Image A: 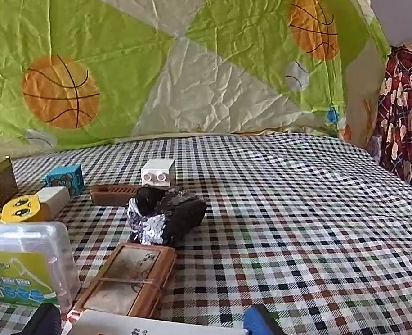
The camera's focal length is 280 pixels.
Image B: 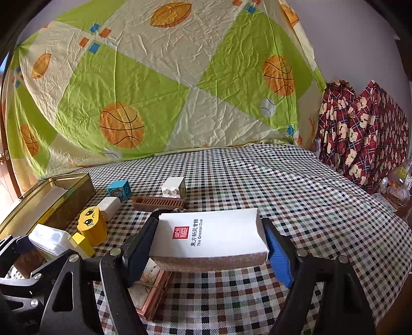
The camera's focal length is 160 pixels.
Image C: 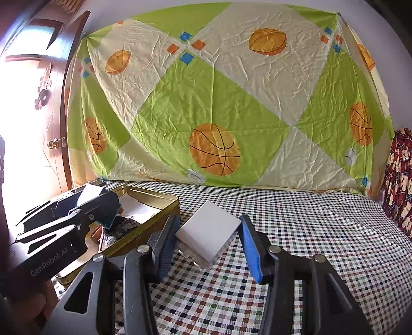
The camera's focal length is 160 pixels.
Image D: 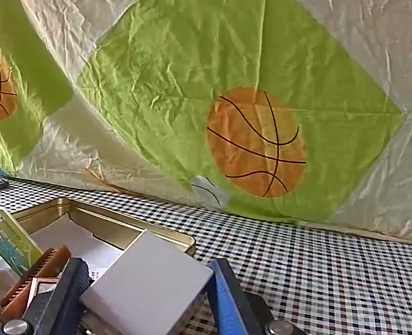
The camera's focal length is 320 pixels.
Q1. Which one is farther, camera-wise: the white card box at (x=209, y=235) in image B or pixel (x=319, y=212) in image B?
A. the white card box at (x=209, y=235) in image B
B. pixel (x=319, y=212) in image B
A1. B. pixel (x=319, y=212) in image B

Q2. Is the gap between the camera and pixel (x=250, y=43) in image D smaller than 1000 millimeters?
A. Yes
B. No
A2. A. Yes

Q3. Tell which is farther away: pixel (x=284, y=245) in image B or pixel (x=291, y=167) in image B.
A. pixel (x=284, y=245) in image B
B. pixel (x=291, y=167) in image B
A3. B. pixel (x=291, y=167) in image B

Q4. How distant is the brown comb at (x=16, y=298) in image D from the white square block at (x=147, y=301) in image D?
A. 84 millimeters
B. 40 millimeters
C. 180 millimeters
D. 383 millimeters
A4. C. 180 millimeters

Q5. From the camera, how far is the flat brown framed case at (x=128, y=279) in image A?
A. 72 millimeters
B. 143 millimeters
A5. B. 143 millimeters

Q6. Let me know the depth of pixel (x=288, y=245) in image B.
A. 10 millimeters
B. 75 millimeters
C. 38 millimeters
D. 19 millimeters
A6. B. 75 millimeters

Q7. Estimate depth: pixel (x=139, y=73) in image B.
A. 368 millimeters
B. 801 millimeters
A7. A. 368 millimeters

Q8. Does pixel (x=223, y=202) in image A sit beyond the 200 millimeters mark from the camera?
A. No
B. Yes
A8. B. Yes

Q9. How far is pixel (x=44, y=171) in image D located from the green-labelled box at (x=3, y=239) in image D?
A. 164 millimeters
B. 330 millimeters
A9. B. 330 millimeters

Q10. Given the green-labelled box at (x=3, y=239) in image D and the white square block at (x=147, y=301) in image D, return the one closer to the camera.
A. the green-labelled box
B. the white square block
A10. B. the white square block

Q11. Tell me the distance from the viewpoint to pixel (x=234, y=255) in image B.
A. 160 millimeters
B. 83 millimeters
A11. B. 83 millimeters

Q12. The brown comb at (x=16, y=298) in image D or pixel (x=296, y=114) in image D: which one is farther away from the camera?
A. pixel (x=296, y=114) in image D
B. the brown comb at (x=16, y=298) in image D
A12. A. pixel (x=296, y=114) in image D

